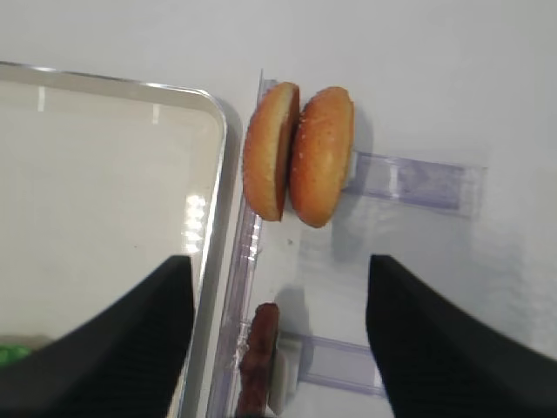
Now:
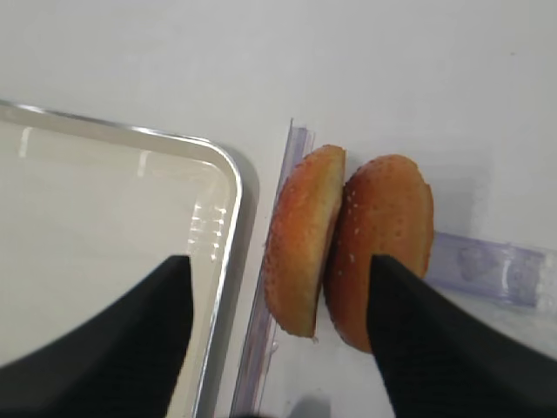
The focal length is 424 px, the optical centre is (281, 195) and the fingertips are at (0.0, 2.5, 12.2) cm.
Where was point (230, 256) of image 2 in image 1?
[220, 181]
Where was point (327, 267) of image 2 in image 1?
[287, 169]
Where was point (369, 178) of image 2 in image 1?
[313, 102]
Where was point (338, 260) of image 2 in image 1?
[293, 161]
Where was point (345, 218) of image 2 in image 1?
[297, 131]
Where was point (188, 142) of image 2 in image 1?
[183, 92]
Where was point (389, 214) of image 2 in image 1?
[324, 122]
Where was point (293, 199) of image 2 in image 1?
[258, 115]
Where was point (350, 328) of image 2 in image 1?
[304, 209]
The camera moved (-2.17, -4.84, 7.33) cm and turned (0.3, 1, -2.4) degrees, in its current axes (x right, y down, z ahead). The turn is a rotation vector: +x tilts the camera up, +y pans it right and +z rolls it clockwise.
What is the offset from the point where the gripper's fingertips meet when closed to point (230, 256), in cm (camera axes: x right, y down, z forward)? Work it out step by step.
Match in image 1: (220, 181)
Lens distortion: small
Corrected for the turn = (220, 181) rotated by (-0.3, -1, 2.4) degrees = (213, 180)
Disparity in y = 180 - 256 = -76 px
Pixels from centre = 180 - 195 = -15 px
Depth = (focal length × move down - pixels from centre × move ahead) / disparity = (424 × (-4.84) - (-15) × 7.33) / (-76) = (-2052.16 - (-109.95)) / (-76) = -1942.21 / (-76) = 25.6 cm
Right of the camera = (x - centre x) × depth / focal length = (230 - 281) × 25.6 / 424 = -3.1 cm
Down from the camera = (y - centre y) × depth / focal length = (256 - 195) × 25.6 / 424 = 3.7 cm
Offset = (right, down, depth) - fingertips = (-3.1, 3.7, 25.6) - (0.0, 2.5, 12.2) = (-3.1, 1.2, 13.4) cm
Between the fingers? no
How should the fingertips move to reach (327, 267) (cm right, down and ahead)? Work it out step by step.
Match in image 1: (287, 169)
Lens distortion: small
Corrected for the turn = (287, 169) rotated by (-0.3, -1, 2.4) degrees = (281, 171)
Disparity in y = 171 - 267 = -96 px
Pixels from centre = 171 - 195 = -24 px
Depth = (focal length × move down - pixels from centre × move ahead) / disparity = (424 × (-4.84) - (-24) × 7.33) / (-96) = (-2052.16 - (-175.92)) / (-96) = -1876.24 / (-96) = 19.5 cm
Right of the camera = (x - centre x) × depth / focal length = (327 - 281) × 19.5 / 424 = 2.1 cm
Down from the camera = (y - centre y) × depth / focal length = (267 - 195) × 19.5 / 424 = 3.3 cm
Offset = (right, down, depth) - fingertips = (2.1, 3.3, 19.5) - (0.0, 2.5, 12.2) = (2.1, 0.8, 7.3) cm
Between the fingers? no
